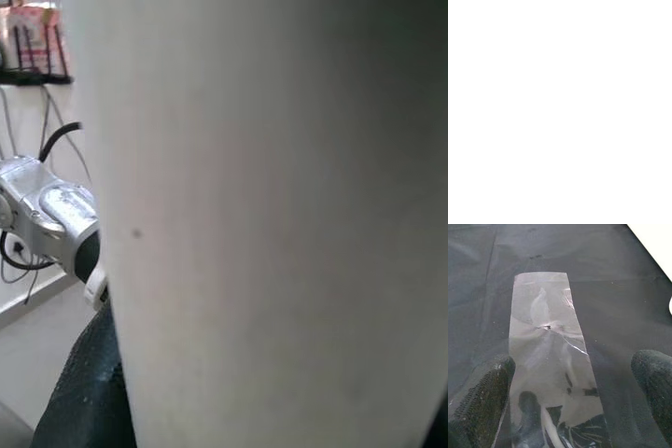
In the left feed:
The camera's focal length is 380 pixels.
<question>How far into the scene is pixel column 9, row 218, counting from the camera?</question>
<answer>approx. 0.292 metres</answer>
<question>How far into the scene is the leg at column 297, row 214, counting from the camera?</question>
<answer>approx. 0.045 metres</answer>
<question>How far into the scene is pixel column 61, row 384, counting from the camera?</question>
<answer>approx. 0.060 metres</answer>
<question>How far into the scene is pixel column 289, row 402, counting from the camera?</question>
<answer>approx. 0.056 metres</answer>
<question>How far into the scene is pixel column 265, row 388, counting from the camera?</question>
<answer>approx. 0.055 metres</answer>
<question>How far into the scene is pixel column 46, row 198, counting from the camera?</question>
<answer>approx. 0.284 metres</answer>
